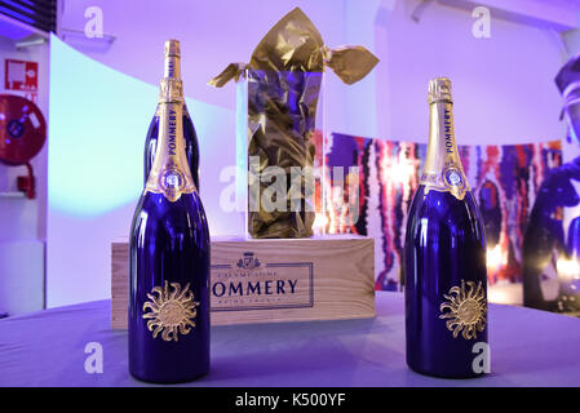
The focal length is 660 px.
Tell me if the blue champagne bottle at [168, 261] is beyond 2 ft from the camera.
yes
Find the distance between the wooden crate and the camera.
The estimated depth of the wooden crate from the camera is 4.7 ft.
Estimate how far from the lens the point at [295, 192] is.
The estimated depth of the point at [295, 192] from the camera is 5.0 ft.
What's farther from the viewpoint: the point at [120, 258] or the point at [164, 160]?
Of the point at [120, 258] and the point at [164, 160], the camera is farther from the point at [120, 258].
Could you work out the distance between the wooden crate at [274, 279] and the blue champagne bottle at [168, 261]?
The straight-line distance between the wooden crate at [274, 279] and the blue champagne bottle at [168, 261] is 1.6 ft.
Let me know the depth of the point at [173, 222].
The depth of the point at [173, 222] is 3.3 ft.
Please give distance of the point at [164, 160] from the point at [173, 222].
The real-world distance between the point at [164, 160] and the point at [173, 222] is approximately 0.3 ft.
